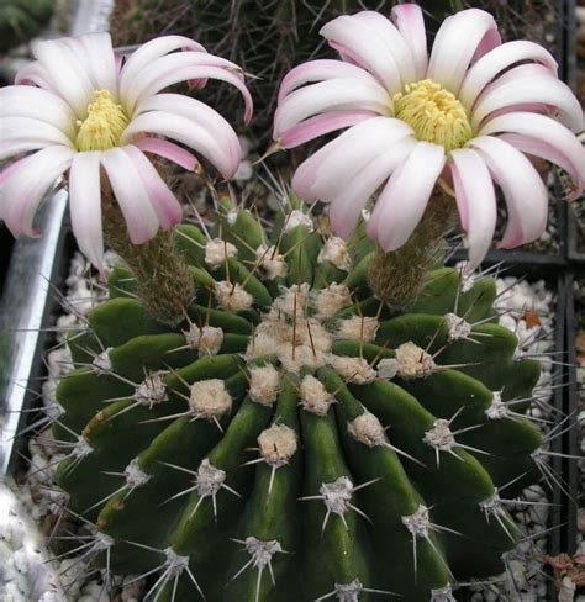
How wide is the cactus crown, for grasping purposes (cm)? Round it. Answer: About 9cm across.
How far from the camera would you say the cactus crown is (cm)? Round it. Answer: Depth: 28cm.
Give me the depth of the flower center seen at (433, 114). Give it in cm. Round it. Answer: That's 25cm.
